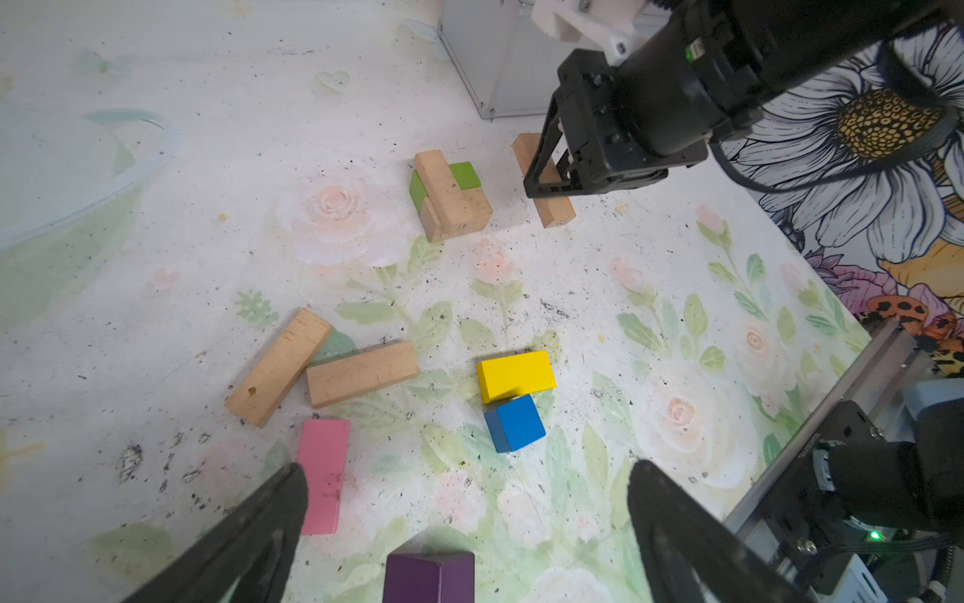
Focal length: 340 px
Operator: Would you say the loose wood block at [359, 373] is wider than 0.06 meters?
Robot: No.
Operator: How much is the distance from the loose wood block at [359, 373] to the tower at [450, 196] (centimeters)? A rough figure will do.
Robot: Approximately 15 centimeters.
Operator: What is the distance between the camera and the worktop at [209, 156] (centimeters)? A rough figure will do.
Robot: Approximately 30 centimeters.
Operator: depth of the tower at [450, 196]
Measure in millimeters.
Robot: Approximately 293 millimeters.
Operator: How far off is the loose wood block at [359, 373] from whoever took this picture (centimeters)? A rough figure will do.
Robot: Approximately 24 centimeters.
